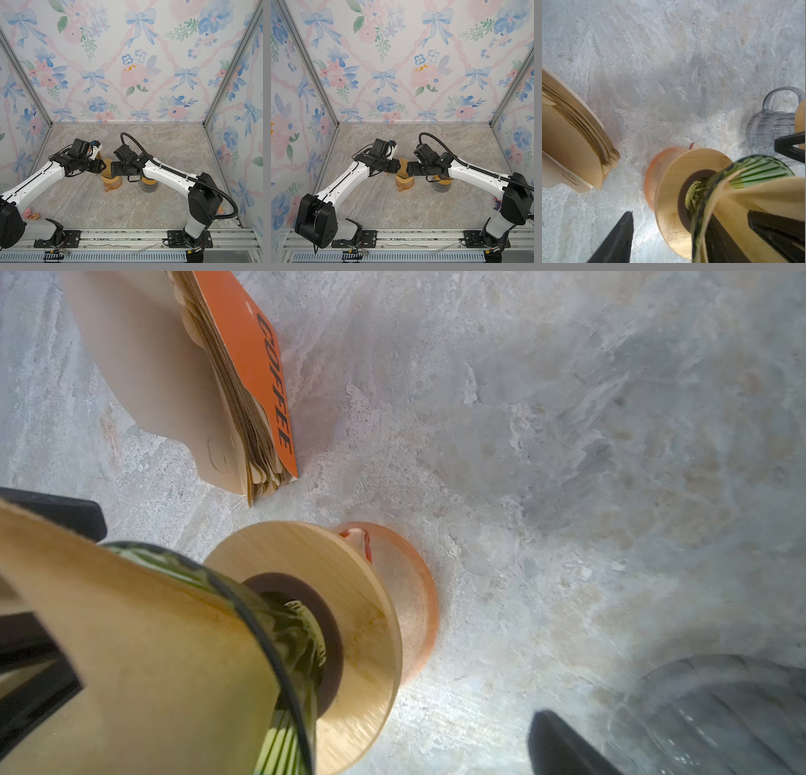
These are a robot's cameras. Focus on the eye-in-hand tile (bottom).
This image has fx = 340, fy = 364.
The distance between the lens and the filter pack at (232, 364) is 6.7 inches.
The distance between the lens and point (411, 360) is 9.0 inches.
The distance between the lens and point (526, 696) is 8.1 inches.
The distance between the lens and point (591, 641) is 7.8 inches.
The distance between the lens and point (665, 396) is 7.7 inches.
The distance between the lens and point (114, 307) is 6.6 inches.
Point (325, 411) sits 9.5 inches from the camera.
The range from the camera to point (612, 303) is 8.0 inches.
